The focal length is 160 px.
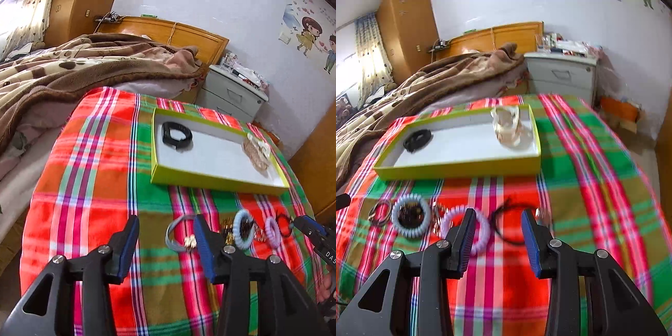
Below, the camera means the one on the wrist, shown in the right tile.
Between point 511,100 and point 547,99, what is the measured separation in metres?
0.092

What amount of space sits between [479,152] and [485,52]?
1.089m

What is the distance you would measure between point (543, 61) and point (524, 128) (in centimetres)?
69.0

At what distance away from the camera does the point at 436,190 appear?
0.203m

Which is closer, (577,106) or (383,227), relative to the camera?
(383,227)

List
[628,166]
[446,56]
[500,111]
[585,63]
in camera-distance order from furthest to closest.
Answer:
[446,56], [585,63], [500,111], [628,166]

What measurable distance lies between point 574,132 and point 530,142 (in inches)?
3.32

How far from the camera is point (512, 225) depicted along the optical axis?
15.9cm

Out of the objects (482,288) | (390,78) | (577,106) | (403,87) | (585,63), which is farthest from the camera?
(390,78)

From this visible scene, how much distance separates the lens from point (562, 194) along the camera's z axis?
0.580 ft

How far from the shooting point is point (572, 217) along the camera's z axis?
0.509ft

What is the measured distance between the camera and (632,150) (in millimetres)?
894

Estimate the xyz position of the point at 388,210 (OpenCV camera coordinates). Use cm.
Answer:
(-16.9, 6.2, 18.4)

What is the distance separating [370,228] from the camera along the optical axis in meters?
0.163

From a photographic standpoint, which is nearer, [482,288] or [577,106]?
[482,288]

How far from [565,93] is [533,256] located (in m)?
0.896

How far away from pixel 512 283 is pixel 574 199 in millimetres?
114

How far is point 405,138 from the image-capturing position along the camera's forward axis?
304mm

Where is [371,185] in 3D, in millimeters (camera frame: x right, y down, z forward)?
(-253, 31, 226)

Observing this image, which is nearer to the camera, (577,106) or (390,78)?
(577,106)

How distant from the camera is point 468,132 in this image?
0.294m

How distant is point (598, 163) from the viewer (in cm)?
20.1

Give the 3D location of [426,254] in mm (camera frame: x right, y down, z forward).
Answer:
(-38, 43, 64)
